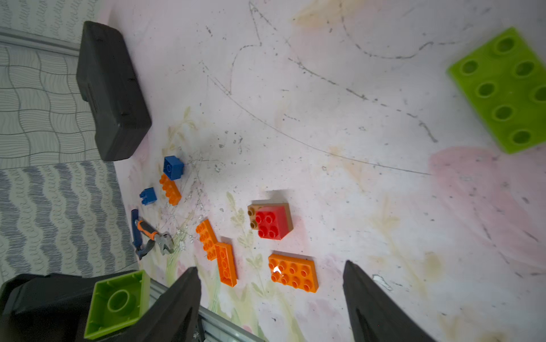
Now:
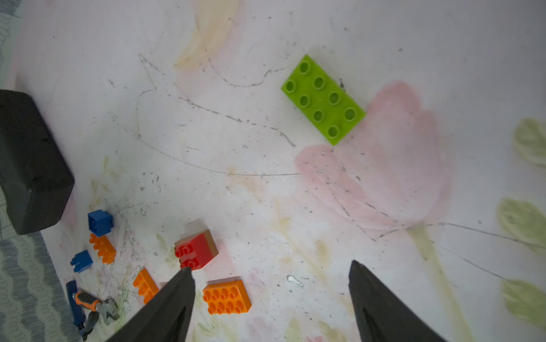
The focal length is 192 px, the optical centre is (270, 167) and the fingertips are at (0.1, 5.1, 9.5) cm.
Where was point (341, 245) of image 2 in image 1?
[463, 267]
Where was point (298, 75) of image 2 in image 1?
[489, 54]
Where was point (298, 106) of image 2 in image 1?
[469, 94]
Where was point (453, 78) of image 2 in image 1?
out of view
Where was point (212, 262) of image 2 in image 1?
[287, 235]
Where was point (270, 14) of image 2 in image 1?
out of view
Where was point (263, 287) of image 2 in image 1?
[339, 275]
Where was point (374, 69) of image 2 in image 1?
out of view
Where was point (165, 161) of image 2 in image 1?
[253, 125]
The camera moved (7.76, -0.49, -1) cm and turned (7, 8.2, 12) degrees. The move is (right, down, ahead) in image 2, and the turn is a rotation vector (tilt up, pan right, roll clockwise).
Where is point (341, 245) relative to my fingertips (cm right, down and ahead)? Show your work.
Match in image 1: (463, 267)
Lens distortion: small
Without the rotation = (463, 267) rotated by (-7, -8.2, -12) degrees = (440, 245)
Parallax in x = 440 - 341 = 99 px
Pixels from centre = 440 - 270 = 170 px
Depth = (focal length * move right - pixels from centre * move ahead) / parallax = (192 * 7.76 - 170 * (-1)) / 99 = (1489.92 - (-170)) / 99 = 1659.92 / 99 = 16.8 cm
Right of the camera ≈ 6.3 cm
Down from the camera ≈ 6.4 cm
From the fingertips = (right, down, depth) - fingertips = (6.3, 6.4, 16.8) - (0.1, 5.1, 9.5) = (6.2, 1.3, 7.3) cm
Between the fingers? no
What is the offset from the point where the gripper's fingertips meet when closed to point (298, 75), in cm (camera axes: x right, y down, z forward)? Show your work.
Match in image 1: (489, 54)
Lens distortion: small
Without the rotation = (489, 54) rotated by (-7, -8.2, -12) degrees = (404, 63)
Parallax in x = 404 - 298 = 106 px
Pixels from centre = 404 - 270 = 134 px
Depth = (focal length * move right - pixels from centre * move ahead) / parallax = (192 * 7.76 - 134 * (-1)) / 106 = (1489.92 - (-134)) / 106 = 1623.92 / 106 = 15.3 cm
Right of the camera ≈ 2.2 cm
Down from the camera ≈ -6.8 cm
From the fingertips = (right, down, depth) - fingertips = (2.2, -6.8, 15.3) - (0.1, 5.1, 9.5) = (2.1, -11.9, 5.8) cm
Between the fingers? no
